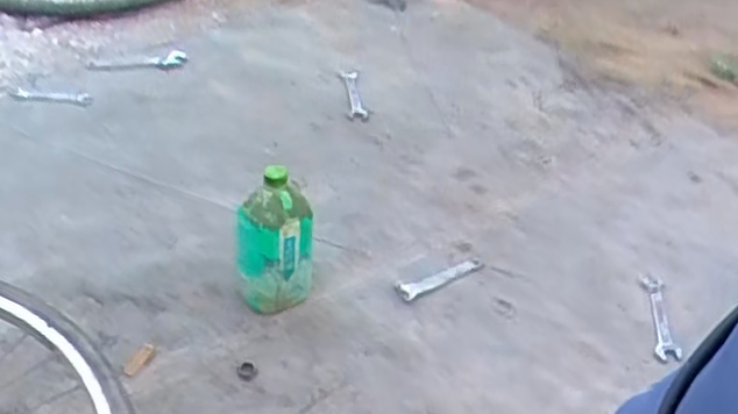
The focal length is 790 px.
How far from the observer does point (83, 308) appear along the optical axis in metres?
1.072

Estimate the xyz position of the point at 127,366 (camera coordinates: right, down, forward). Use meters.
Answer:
(-0.314, 0.208, 1.034)

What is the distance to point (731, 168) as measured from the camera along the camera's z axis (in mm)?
1254

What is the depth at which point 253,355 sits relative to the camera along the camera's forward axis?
104.7cm

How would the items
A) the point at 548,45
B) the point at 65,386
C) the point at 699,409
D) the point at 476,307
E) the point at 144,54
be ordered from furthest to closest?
the point at 144,54 → the point at 548,45 → the point at 476,307 → the point at 65,386 → the point at 699,409

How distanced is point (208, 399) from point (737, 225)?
0.826 meters

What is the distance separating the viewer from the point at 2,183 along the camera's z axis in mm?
1275

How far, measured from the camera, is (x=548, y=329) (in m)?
1.092

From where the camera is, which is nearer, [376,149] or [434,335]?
[434,335]

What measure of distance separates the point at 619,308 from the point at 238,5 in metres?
1.024

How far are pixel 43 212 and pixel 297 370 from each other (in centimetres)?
50.3

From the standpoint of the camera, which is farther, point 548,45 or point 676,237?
point 548,45

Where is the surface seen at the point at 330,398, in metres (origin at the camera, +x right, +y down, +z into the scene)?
(-0.050, 0.246, 1.018)

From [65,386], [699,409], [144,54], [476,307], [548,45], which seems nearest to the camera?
[699,409]

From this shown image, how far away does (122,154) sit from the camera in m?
1.360

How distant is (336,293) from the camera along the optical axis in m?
1.131

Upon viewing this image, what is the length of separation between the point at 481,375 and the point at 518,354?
6.6 centimetres

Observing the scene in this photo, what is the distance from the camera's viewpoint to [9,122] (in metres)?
1.410

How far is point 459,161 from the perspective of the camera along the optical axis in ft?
4.369

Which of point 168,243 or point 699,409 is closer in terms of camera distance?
point 699,409

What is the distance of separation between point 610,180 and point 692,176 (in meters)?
0.120

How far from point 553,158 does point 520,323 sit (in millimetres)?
277

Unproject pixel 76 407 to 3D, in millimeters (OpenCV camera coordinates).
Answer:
(-355, 243, 964)
